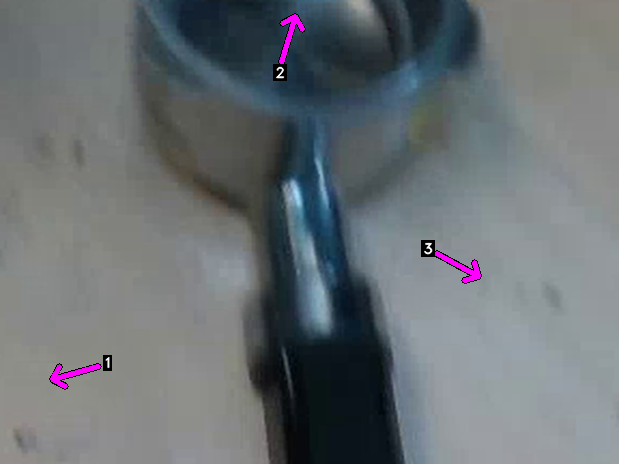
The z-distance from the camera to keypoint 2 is ten inches.
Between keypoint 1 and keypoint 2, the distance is three inches.
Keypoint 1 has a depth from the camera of ten inches.
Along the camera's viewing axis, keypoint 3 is ten inches out.
